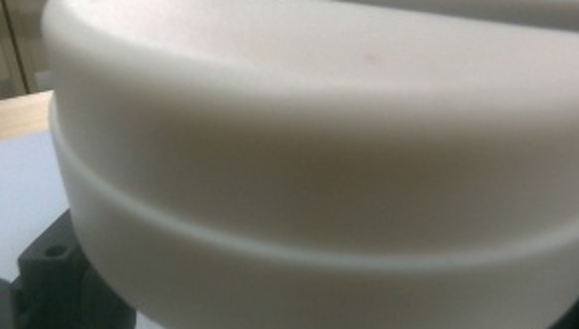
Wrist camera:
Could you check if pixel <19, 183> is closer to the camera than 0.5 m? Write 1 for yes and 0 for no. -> 1
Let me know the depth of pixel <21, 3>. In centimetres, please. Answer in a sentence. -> Pixel <21, 3> sits 115.4 cm from the camera.
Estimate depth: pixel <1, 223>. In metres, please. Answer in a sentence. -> Seen from the camera, pixel <1, 223> lies at a depth of 0.204 m.
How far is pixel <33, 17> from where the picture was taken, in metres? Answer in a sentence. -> The depth of pixel <33, 17> is 1.191 m.
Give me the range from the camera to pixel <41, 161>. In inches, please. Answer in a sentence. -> The range from the camera to pixel <41, 161> is 9.7 in.
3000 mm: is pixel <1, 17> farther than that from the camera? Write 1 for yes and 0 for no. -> 0
